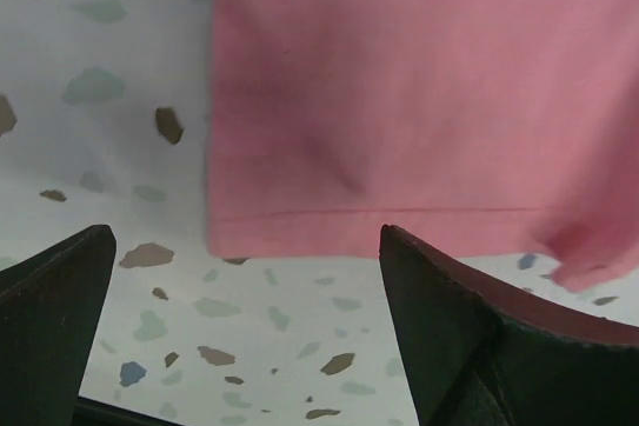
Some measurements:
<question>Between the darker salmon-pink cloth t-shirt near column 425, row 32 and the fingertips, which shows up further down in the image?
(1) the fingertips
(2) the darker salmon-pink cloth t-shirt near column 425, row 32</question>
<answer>(1)</answer>
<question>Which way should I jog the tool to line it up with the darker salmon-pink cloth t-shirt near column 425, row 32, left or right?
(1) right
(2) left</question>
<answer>(1)</answer>
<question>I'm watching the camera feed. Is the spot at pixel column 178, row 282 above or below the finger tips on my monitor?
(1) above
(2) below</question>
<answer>(2)</answer>
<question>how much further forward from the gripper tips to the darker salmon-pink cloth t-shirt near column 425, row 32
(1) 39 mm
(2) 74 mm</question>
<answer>(1)</answer>
